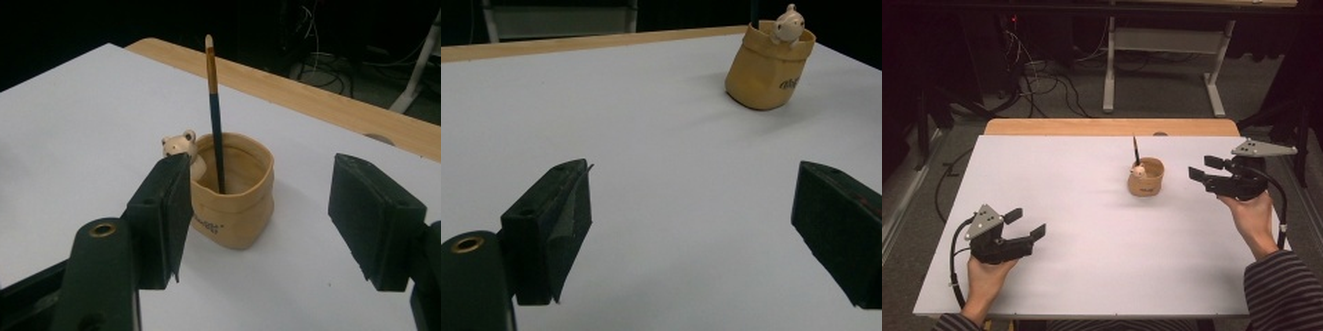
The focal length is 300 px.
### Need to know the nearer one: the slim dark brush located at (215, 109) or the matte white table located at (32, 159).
The slim dark brush

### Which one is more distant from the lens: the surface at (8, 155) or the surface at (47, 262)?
The surface at (8, 155)

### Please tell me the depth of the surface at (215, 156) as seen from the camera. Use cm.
27.0 centimeters

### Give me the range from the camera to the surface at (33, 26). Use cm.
78.3 centimeters

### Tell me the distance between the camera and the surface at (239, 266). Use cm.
25.9 centimeters

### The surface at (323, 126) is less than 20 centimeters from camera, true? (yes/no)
No

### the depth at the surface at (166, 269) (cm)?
7.7 centimeters

